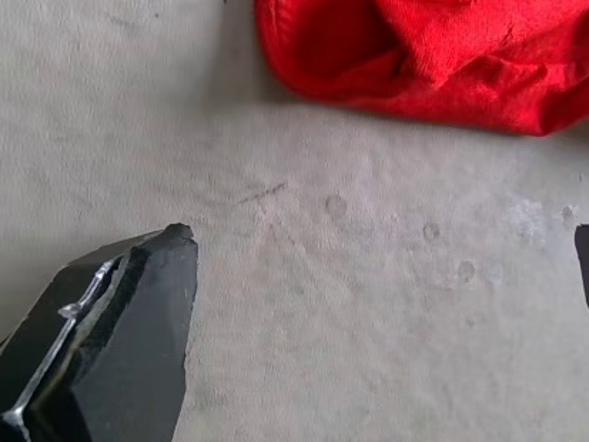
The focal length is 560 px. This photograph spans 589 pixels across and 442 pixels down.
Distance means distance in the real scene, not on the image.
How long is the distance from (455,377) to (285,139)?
0.08m

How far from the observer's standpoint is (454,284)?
0.492 ft

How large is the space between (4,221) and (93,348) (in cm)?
5.1

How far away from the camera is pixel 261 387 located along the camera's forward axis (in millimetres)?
127

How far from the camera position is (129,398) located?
72mm

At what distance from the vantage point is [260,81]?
0.405 ft

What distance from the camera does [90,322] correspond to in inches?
2.70

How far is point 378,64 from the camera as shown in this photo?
0.399 feet

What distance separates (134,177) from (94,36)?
29 mm

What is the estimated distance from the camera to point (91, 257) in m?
0.09

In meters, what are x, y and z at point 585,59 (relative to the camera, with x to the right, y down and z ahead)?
(0.085, -0.047, 0.153)

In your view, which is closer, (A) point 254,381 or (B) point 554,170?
(A) point 254,381

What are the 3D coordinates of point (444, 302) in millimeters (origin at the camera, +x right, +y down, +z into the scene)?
(40, 22, 149)

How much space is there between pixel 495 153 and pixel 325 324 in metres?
0.07

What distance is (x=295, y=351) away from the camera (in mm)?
130

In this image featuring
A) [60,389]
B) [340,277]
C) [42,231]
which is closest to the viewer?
[60,389]

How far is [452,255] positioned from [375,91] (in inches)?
2.06

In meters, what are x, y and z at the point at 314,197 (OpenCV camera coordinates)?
(0.005, -0.006, 0.131)

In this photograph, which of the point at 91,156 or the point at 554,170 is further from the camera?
the point at 554,170

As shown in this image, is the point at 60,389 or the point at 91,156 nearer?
the point at 60,389

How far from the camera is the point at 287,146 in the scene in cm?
12.7

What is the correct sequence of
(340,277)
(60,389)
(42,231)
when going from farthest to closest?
(340,277)
(42,231)
(60,389)
